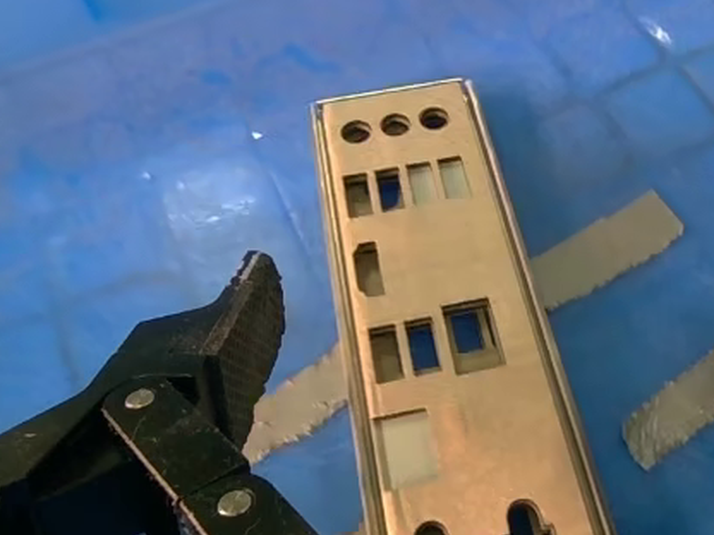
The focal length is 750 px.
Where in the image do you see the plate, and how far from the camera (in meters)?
(450, 335), 0.166 meters

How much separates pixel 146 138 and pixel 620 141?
139mm

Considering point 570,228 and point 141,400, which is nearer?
point 141,400

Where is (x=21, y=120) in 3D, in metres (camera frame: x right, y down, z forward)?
(-0.099, -0.044, 0.242)

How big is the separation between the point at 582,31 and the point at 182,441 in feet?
0.619

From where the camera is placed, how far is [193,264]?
0.674 feet

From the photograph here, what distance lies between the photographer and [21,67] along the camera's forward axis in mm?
253

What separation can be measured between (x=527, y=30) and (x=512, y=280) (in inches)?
4.19

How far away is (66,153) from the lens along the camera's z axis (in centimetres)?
23.2

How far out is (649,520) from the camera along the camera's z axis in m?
0.152

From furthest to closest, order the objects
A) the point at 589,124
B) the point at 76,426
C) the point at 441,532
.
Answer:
the point at 589,124, the point at 441,532, the point at 76,426

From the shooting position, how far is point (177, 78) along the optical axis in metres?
0.242

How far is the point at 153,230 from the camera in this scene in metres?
0.213

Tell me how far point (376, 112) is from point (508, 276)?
6.2 cm

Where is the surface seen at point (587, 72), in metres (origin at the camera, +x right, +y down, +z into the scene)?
(0.072, -0.061, 0.222)

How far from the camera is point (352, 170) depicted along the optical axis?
0.628 ft

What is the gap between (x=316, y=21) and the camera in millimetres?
249

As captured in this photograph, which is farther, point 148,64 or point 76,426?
point 148,64
